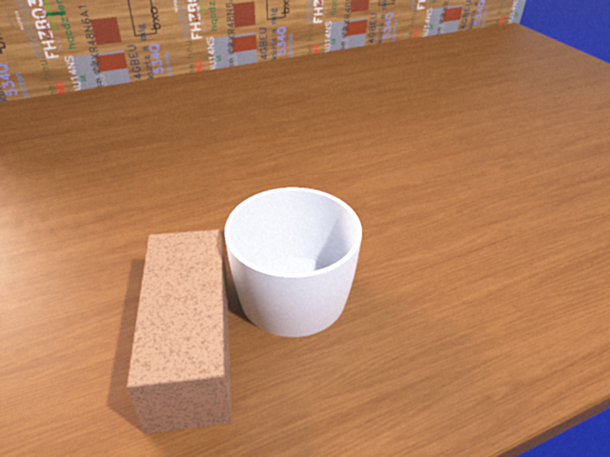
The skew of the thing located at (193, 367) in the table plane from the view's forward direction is 9°.
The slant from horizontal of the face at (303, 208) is 87°.
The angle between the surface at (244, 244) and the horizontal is 85°.
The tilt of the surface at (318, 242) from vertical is 7°.
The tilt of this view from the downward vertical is 50°.
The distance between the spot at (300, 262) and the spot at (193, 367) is 19 centimetres.
